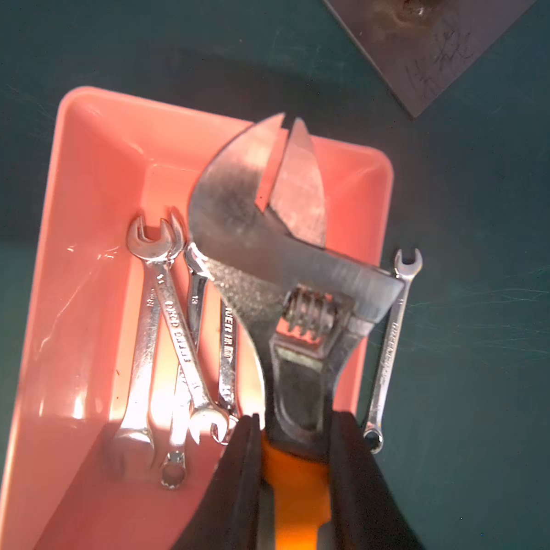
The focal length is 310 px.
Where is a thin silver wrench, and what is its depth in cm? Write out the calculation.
Location: (156, 253)
Edge pixels: (156, 241), (201, 431)
Apparent size = sqrt((201 - 156)^2 + (431 - 241)^2) = 195 px
Physical size: about 13.3 cm
Depth = focal length * physical size / apparent size = 310 * 13.3 / 195 = 21.1 cm
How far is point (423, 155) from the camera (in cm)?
24.4
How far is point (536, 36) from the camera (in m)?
0.253
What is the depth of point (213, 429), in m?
0.228
